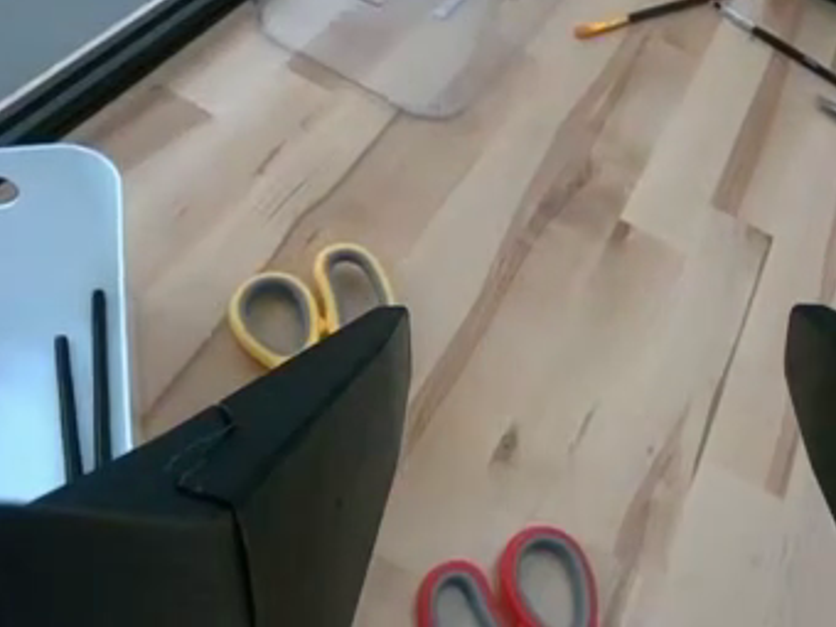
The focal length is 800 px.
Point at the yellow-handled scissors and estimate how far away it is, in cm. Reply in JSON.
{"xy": [347, 288], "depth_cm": 39.2}
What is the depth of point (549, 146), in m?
0.486
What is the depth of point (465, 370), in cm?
38.1
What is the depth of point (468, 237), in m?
0.431
